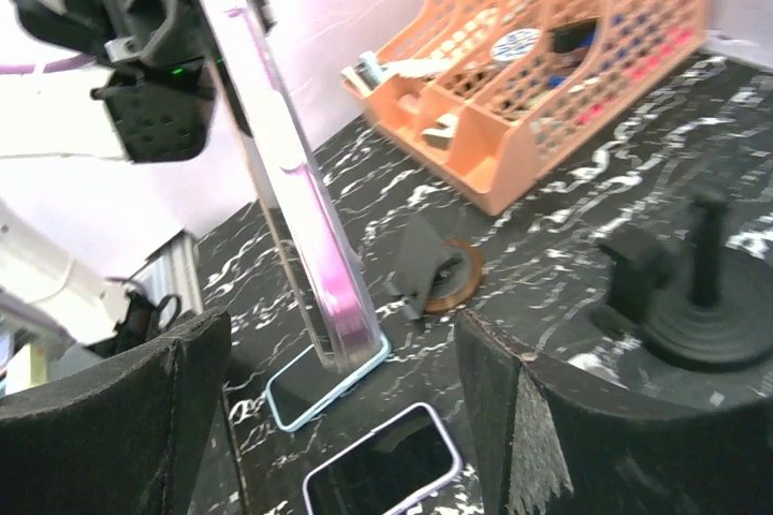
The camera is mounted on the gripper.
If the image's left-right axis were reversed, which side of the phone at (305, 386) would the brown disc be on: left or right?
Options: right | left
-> left
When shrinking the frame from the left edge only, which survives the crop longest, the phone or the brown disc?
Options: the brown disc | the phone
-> the brown disc
